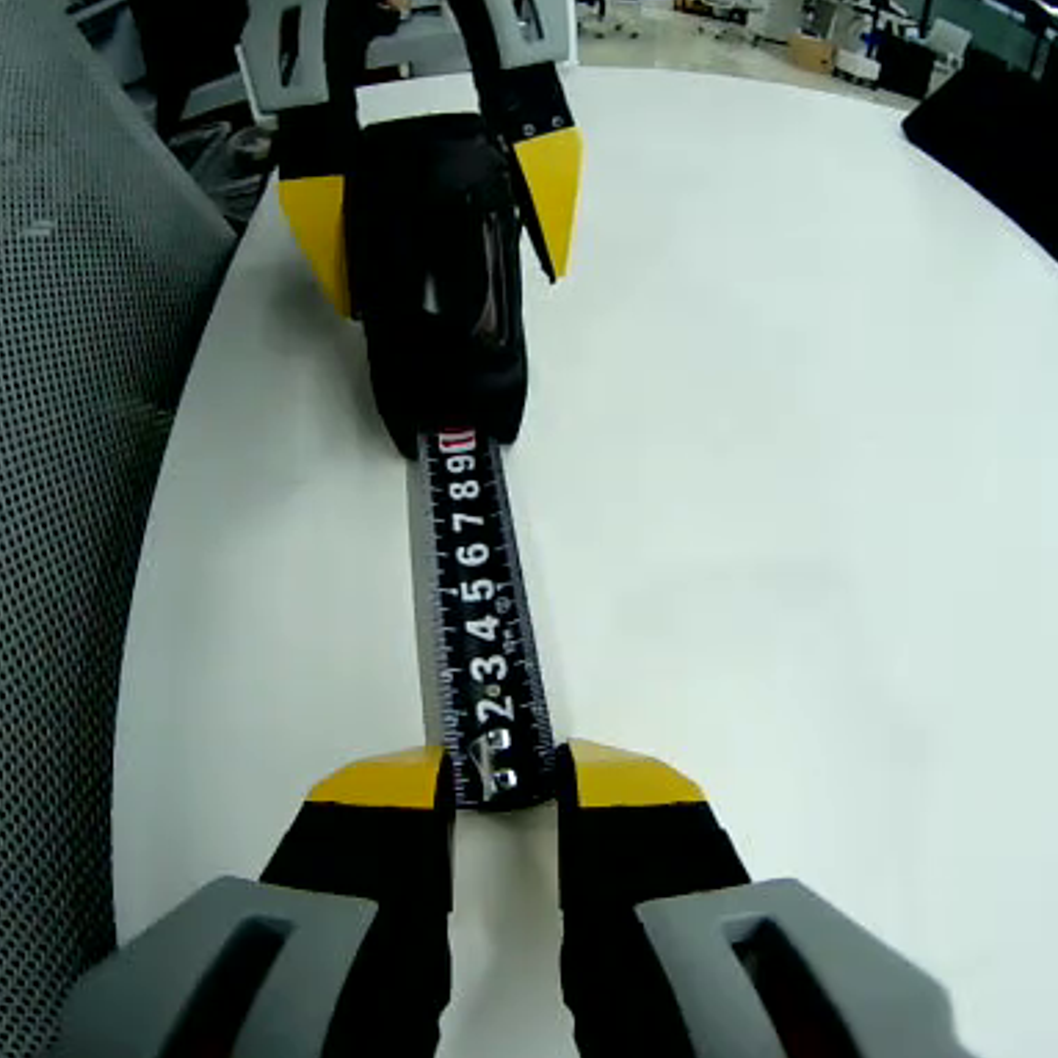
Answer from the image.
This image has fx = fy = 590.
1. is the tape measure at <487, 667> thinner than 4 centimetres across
Yes
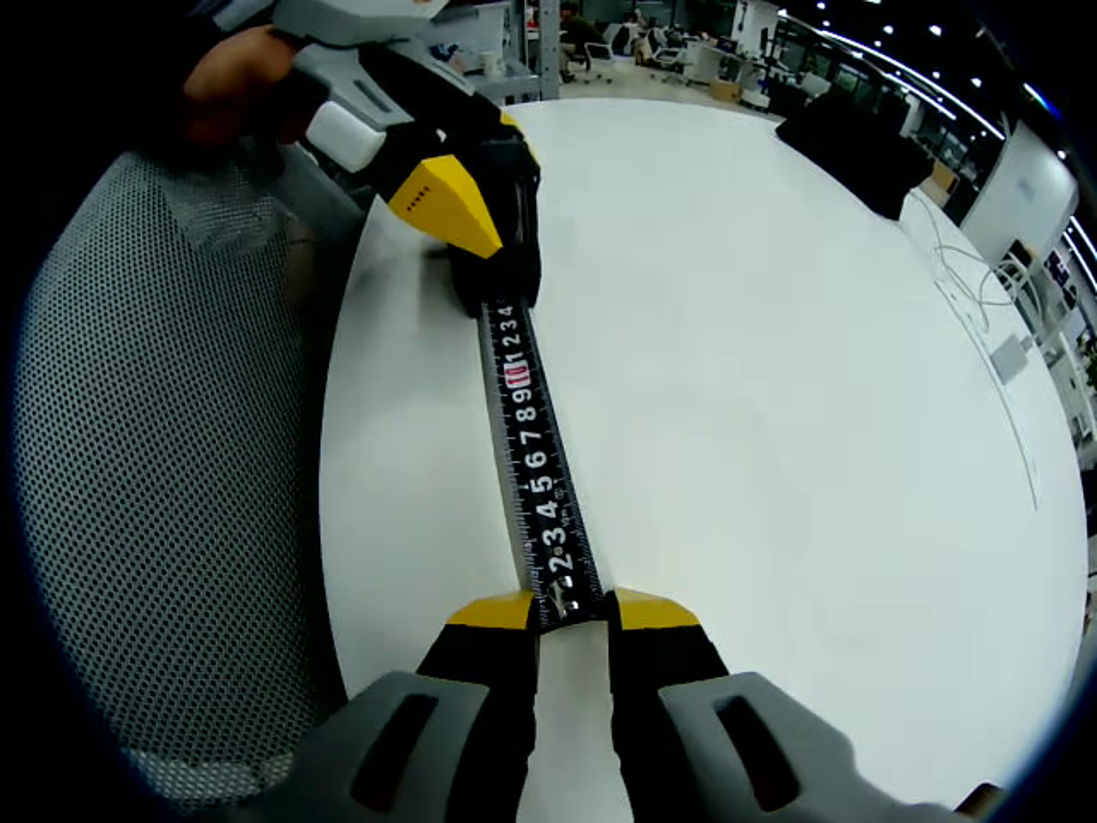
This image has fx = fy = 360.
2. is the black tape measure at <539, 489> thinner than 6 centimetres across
Yes
